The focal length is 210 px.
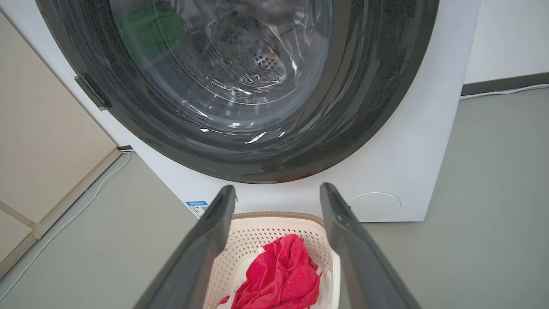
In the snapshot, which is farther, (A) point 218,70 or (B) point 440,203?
(B) point 440,203

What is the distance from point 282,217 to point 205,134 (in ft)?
0.749

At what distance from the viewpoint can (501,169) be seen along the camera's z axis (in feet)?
1.746

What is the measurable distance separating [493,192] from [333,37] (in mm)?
573

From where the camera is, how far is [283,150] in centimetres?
35.5

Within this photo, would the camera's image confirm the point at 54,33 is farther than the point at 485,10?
No

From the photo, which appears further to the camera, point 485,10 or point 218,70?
point 485,10

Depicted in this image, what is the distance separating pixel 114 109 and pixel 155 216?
21.77 inches

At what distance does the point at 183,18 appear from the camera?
30.9 cm

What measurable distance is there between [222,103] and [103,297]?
2.252 feet

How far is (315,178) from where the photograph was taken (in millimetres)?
434

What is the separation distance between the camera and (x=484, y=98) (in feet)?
2.631

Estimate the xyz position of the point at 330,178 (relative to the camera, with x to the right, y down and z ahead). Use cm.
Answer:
(11.5, 1.7, 42.7)

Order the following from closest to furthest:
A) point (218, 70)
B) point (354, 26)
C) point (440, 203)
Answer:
point (354, 26), point (218, 70), point (440, 203)

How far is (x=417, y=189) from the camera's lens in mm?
417

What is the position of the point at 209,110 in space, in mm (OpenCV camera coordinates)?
(-114, -106, 374)

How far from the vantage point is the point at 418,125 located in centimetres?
32.1

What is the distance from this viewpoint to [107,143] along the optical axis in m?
1.346

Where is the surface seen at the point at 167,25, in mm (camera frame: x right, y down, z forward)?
(-163, -222, 317)

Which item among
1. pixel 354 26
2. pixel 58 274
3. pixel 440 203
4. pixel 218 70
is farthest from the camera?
pixel 58 274

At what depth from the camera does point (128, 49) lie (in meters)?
0.336

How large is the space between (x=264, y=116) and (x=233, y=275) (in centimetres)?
39.2

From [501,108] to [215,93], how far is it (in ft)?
3.272
